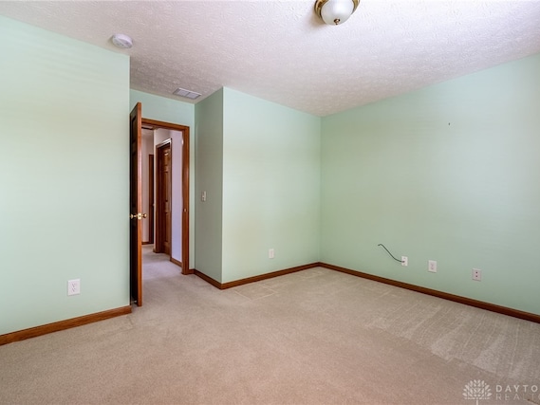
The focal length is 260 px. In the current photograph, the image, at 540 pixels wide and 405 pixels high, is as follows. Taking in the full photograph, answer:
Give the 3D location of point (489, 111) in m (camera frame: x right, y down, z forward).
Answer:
(2.25, -0.93, 2.71)

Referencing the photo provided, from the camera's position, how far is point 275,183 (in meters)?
3.79

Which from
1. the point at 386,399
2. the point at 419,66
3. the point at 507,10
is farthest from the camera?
the point at 419,66

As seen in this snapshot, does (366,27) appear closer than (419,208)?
Yes

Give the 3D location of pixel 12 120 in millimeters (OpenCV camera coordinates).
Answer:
(-1976, -627, 1959)

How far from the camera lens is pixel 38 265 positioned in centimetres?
207

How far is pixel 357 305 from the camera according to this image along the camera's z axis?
2793 millimetres

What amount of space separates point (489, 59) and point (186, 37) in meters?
2.80

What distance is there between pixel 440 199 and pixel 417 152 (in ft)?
2.10

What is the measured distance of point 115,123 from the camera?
2.39 m

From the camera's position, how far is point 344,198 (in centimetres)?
406

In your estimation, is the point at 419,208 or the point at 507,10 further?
the point at 419,208

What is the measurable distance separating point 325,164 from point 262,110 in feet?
4.63

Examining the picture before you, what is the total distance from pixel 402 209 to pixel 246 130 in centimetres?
228

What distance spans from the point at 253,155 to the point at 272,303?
74.5 inches

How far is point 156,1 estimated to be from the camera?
5.70 ft

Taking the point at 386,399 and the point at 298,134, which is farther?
the point at 298,134

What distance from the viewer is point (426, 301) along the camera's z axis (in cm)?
295

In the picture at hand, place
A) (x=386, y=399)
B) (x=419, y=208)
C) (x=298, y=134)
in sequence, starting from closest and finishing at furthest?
(x=386, y=399) < (x=419, y=208) < (x=298, y=134)

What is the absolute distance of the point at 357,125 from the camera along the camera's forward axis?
387 centimetres

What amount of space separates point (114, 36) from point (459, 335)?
380 cm

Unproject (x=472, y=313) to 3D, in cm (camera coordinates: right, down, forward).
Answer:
(202, 111, 265)

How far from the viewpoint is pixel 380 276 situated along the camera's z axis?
362 cm
